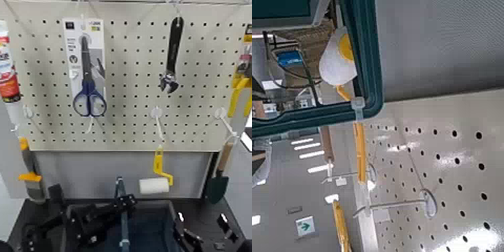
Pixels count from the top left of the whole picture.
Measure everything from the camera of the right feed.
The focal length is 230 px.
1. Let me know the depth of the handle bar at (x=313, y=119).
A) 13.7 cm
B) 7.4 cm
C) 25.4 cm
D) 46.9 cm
A
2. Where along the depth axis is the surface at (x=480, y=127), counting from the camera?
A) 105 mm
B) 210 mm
B
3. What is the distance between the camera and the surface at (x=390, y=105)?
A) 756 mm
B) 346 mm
B
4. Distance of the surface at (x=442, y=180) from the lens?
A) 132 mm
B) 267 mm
B
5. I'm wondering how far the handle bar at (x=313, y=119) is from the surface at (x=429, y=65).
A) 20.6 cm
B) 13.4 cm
A
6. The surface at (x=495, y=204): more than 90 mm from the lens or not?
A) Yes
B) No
A
